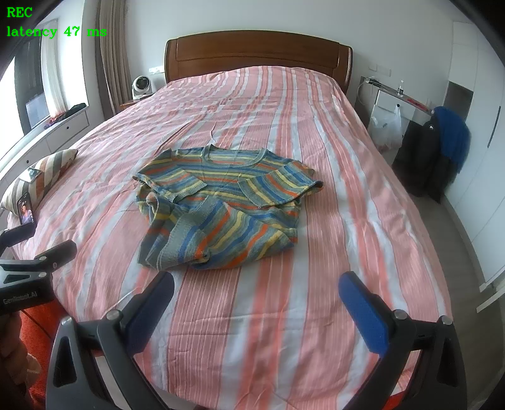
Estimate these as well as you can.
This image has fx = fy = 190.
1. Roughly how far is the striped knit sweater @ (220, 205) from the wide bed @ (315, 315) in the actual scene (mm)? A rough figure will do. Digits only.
252
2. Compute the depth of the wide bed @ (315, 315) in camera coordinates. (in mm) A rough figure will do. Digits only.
240
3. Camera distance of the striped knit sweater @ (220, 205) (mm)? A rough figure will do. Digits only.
362
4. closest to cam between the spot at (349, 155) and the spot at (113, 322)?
spot at (113, 322)
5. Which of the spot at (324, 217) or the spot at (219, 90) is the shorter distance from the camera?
spot at (324, 217)
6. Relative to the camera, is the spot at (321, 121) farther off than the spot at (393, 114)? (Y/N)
N
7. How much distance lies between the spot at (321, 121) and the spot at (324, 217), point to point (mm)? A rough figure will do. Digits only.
622
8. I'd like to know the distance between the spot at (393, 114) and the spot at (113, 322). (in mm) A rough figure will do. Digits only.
1843
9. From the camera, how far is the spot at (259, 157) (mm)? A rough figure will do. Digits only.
506
